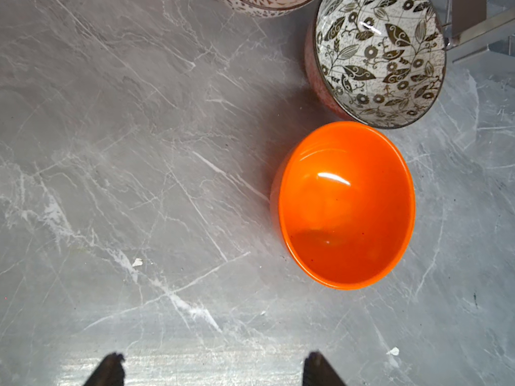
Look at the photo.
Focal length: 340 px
1. Does the leaf-patterned bowl at (373,44) need to be pushed right or left to be horizontally centred in the photo?
Left.
2. Horizontally, is the orange bowl at (343,192) to the left or right of the gripper in the frame?
Right.
3. For moving the leaf-patterned bowl at (373,44) to the orange bowl at (343,192), state the direction in the image: up or down.
Down.
